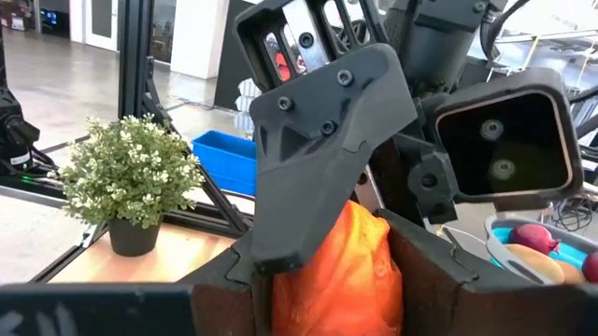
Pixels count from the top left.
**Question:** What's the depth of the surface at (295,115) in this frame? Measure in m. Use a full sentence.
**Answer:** The camera is separated from the surface at (295,115) by 0.118 m.

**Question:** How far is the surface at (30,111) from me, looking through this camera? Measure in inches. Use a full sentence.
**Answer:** The range from the camera to the surface at (30,111) is 111.5 in.

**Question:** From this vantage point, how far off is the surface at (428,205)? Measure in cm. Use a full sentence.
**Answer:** From where the picture was taken, the surface at (428,205) is about 14.0 cm away.

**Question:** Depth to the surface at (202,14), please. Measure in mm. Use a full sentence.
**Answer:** The surface at (202,14) appears at a camera distance of 4439 mm.

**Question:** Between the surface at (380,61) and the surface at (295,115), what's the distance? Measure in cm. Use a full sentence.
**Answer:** distance from the surface at (380,61) to the surface at (295,115) is roughly 3.7 cm

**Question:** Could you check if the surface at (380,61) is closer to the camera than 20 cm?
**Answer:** yep

